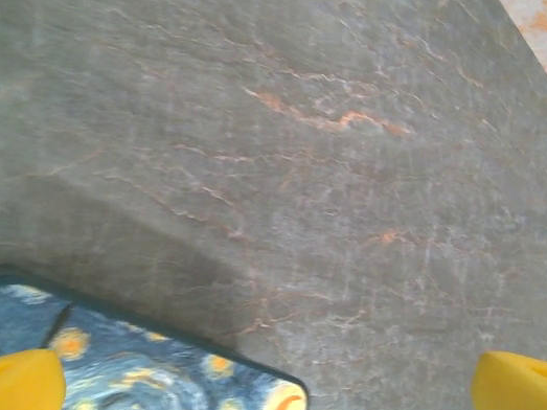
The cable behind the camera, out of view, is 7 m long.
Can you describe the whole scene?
The camera looks at a grey surface with a marble-like pattern of white and orange-brown veins. A dark-edged item with blue and yellow swirling artwork pokes in at the lower left, and a soft shadow lies beside it. Yellow gripper tips show in both bottom corners, and a paler patch is visible at the top right.
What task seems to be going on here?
It isn't clear, as the gripper is open over the surface and isn't holding anything.
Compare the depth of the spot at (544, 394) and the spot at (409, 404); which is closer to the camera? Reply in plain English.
The nearer one is the spot at (544, 394).
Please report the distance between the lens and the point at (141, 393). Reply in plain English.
It's about 17.2 centimeters away.
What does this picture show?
It shows a grey, stone-patterned surface with rusty veins, with part of a flat item bearing a Starry Night-style swirl design at the lower left and two yellow gripper tips at the bottom edges.
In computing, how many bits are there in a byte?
There are eight bits in a byte.
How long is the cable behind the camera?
It is 7 m long.
